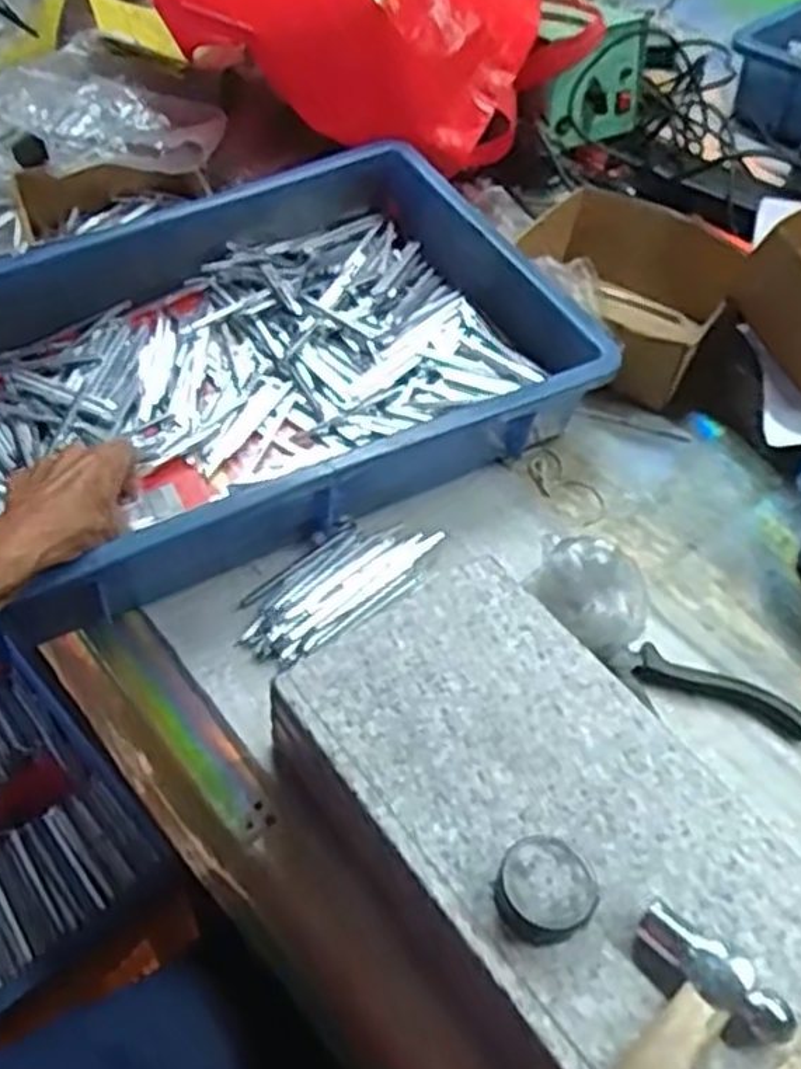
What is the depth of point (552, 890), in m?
0.394
